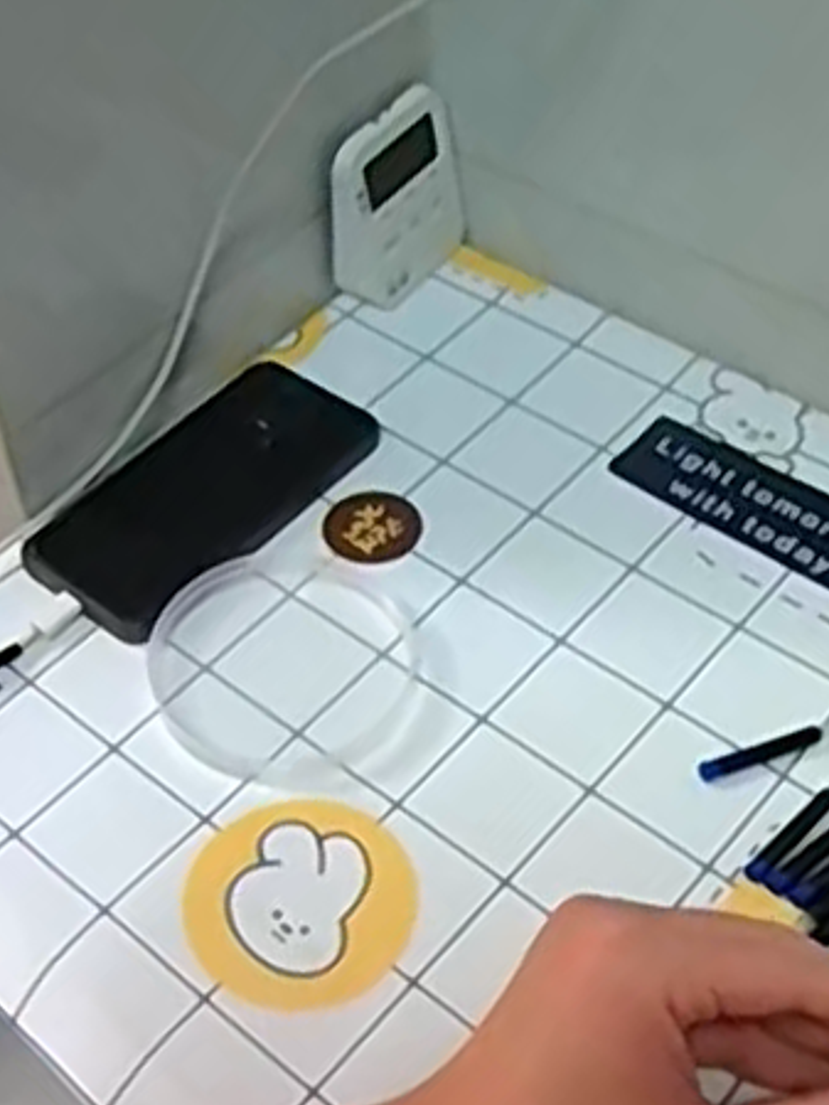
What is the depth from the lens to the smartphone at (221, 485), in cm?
59.9
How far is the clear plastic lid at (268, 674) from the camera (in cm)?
54.8
